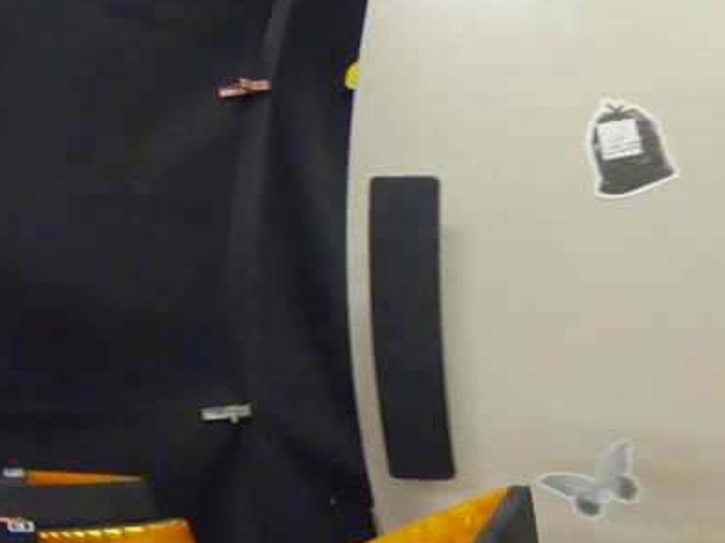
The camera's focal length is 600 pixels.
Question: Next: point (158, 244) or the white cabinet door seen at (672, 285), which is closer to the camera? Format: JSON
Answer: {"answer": "white cabinet door seen at (672, 285)"}

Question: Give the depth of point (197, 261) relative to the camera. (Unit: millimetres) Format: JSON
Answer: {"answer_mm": 1049}

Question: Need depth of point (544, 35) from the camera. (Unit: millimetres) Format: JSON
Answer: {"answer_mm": 259}

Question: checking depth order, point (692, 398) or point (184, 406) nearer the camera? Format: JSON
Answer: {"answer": "point (692, 398)"}

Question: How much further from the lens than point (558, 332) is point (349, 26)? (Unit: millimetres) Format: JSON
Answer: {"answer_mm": 797}

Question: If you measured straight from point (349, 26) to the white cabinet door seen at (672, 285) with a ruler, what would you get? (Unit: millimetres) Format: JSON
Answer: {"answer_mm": 989}

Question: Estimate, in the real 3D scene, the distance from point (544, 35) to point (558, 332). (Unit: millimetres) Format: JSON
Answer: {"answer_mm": 164}

